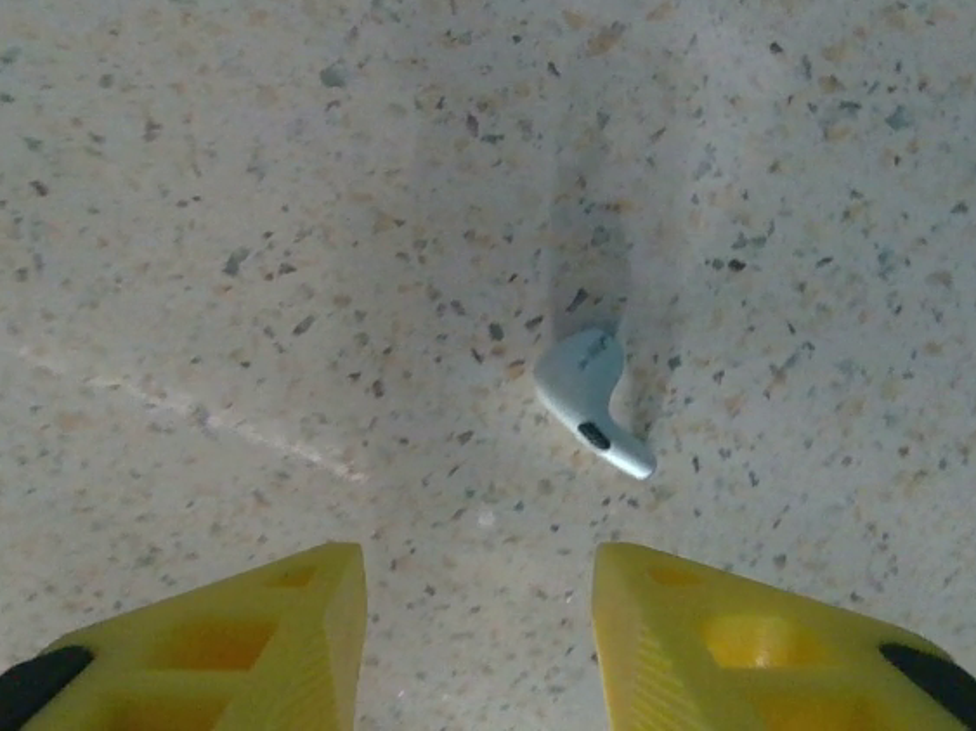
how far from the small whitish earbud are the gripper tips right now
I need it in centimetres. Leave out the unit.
3.7
